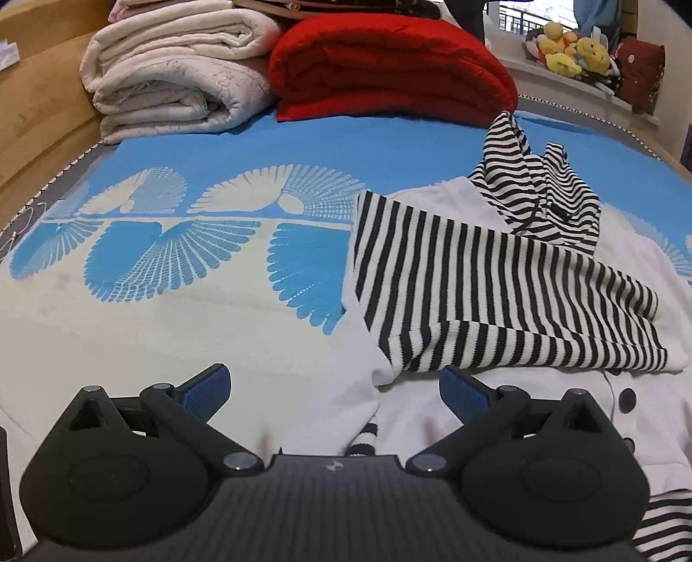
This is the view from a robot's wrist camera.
**Question:** From where this photo was taken, how far away is the point at x=259, y=96?
**Answer:** Roughly 62.6 centimetres

**Question:** From where this photo was taken, how far away is the point at x=339, y=282?
**Answer:** Roughly 30.6 centimetres

**Question:** From where this photo was taken, how far away is the point at x=312, y=136?
**Answer:** Roughly 56.8 centimetres

